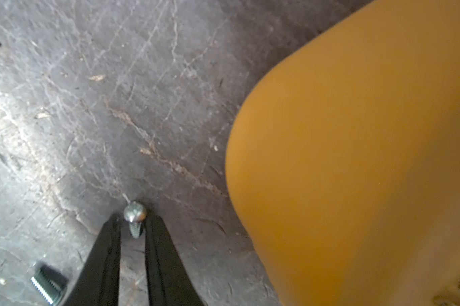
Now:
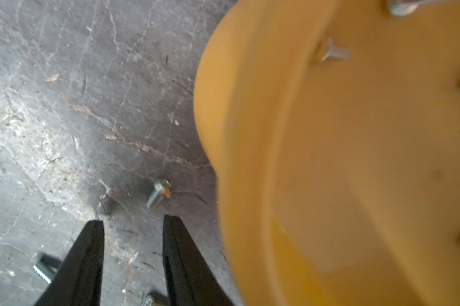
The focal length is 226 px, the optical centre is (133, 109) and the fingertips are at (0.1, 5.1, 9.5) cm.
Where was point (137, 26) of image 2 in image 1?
[200, 41]
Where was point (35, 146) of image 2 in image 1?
[61, 146]
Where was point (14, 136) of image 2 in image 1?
[40, 131]
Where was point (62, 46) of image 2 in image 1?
[116, 45]
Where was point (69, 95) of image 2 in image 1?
[112, 99]
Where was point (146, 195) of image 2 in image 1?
[168, 217]
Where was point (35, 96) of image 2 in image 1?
[74, 92]
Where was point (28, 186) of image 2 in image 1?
[43, 189]
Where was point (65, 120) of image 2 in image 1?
[100, 124]
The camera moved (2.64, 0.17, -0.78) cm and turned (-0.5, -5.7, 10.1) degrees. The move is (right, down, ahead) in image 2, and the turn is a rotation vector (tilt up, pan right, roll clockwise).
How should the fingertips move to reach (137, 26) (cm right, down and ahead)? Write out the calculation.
Same point in image 1: (200, 41)
Lens distortion: small
Without the rotation = (200, 41) rotated by (0.5, 5.7, -10.1) degrees = (212, 23)
Parallax in x = 212 - 137 = 75 px
Pixels from centre = 212 - 133 = 79 px
Depth = (focal length × move right - pixels from centre × move ahead) / parallax = (226 × 2.64 - 79 × (-0.78)) / 75 = (596.64 - (-61.62)) / 75 = 658.26 / 75 = 8.8 cm
Right of the camera ≈ 0.2 cm
Down from the camera ≈ -3.0 cm
Offset = (right, down, depth) - fingertips = (0.2, -3.0, 8.8) - (0.1, 5.1, 9.5) = (0.1, -8.1, -0.7) cm
Between the fingers? no
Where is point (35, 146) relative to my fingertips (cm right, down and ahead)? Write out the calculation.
Same point in image 1: (61, 146)
Lens distortion: small
Without the rotation = (61, 146) rotated by (0.5, 5.7, -10.1) degrees = (92, 153)
Parallax in x = 92 - 35 = 57 px
Pixels from centre = 92 - 133 = -41 px
Depth = (focal length × move right - pixels from centre × move ahead) / parallax = (226 × 2.64 - (-41) × (-0.78)) / 57 = (596.64 - 31.98) / 57 = 564.66 / 57 = 9.9 cm
Right of the camera = (x - centre x) × depth / focal length = (35 - 133) × 9.9 / 226 = -4.3 cm
Down from the camera = (y - centre y) × depth / focal length = (146 - 109) × 9.9 / 226 = 1.6 cm
Offset = (right, down, depth) - fingertips = (-4.3, 1.6, 9.9) - (0.1, 5.1, 9.5) = (-4.4, -3.5, 0.4) cm
Between the fingers? no
